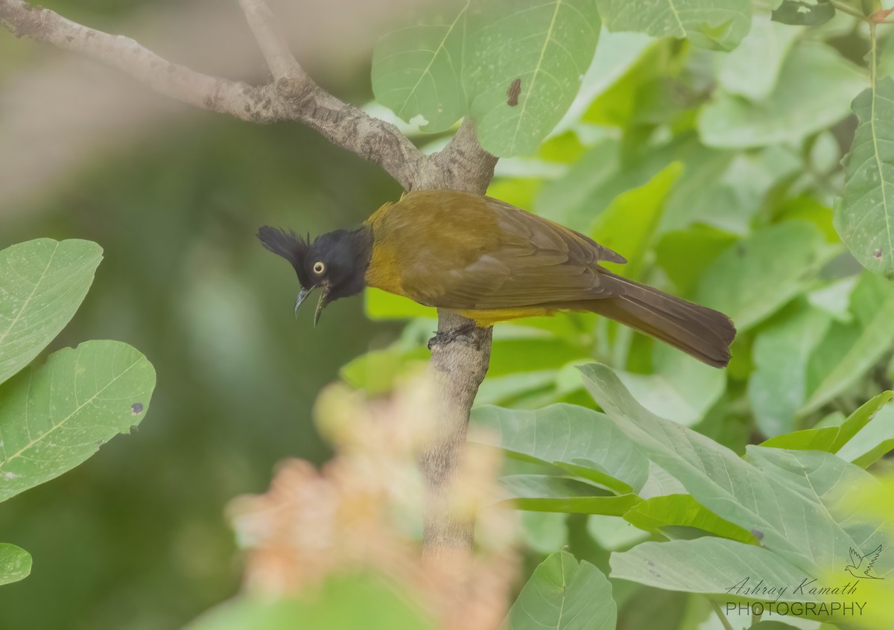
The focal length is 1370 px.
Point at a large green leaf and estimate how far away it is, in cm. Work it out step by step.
Position in the image: (711, 569)
Opposite edges: (612, 558), (842, 566)
Apparent size = √((842 - 612)² + (566 - 558)²) = 230 px
True size ≈ 8.7 cm
Depth = focal length × true size / apparent size = 1370 × 8.7 / 230 = 51.8 cm
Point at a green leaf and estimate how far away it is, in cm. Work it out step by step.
Position in the image: (750, 484)
Opposite edges: (581, 369), (886, 562)
Apparent size = √((886 - 581)² + (562 - 369)²) = 361 px
True size ≈ 14.4 cm
Depth = focal length × true size / apparent size = 1370 × 14.4 / 361 = 54.6 cm
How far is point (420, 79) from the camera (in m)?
0.579
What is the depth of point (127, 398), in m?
0.528
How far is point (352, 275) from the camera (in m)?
0.788
